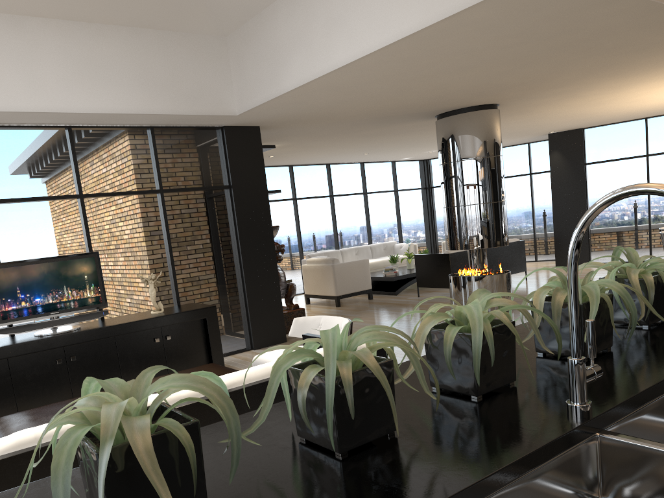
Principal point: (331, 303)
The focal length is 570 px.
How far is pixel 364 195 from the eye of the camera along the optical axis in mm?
13329

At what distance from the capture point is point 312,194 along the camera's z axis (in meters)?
12.5

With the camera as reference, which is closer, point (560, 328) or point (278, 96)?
point (560, 328)

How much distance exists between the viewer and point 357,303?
33.3 ft

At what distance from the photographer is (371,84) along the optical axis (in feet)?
18.1

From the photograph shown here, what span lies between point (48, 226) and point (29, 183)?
0.45m

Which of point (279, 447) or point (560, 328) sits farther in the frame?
point (560, 328)

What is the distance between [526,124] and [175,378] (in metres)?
10.2

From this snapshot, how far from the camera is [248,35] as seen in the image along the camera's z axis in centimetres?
581

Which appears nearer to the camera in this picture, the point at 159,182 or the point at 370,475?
the point at 370,475

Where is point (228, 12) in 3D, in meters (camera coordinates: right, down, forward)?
(-1.02, -2.86, 5.63)

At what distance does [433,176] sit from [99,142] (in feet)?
32.4

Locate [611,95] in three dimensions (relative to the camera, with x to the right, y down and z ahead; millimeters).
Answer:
(3805, -2838, 7802)

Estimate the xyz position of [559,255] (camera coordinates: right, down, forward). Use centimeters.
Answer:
(476, -102, 1196)

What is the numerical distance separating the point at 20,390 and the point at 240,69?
12.6ft

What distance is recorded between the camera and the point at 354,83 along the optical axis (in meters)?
5.39

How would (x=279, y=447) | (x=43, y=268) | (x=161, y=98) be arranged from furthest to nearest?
(x=161, y=98), (x=43, y=268), (x=279, y=447)

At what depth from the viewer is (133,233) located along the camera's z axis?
6311 mm

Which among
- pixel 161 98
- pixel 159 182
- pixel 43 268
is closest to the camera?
pixel 43 268

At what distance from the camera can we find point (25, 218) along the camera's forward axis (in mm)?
5675

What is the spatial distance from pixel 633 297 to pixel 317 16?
4.13 metres

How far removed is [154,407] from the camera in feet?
2.93

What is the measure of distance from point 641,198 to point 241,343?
28.0ft
